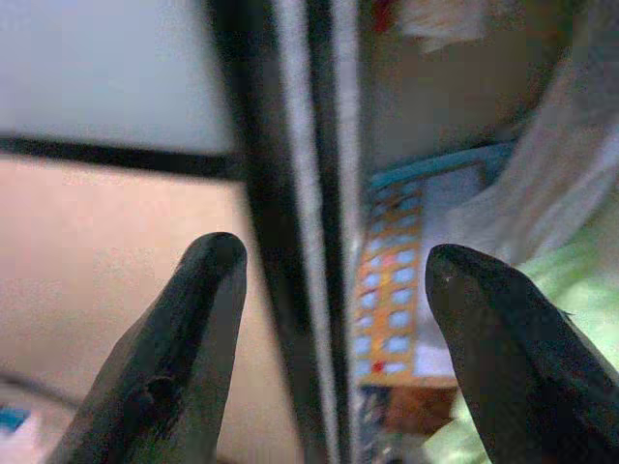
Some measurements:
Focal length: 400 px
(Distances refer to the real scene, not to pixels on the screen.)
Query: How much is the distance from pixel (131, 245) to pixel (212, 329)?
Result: 344 mm
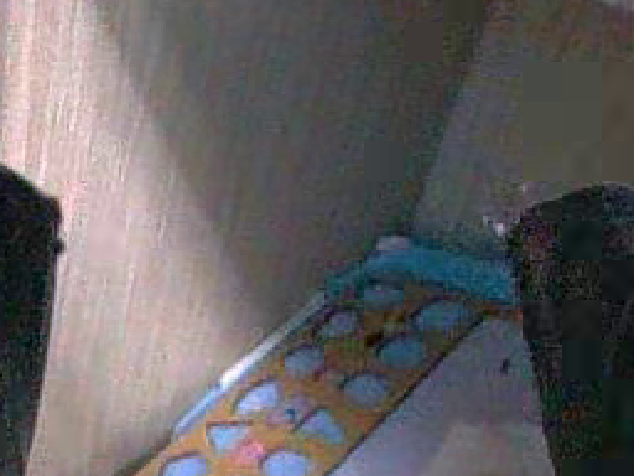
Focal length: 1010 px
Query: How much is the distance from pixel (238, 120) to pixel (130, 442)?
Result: 226 mm
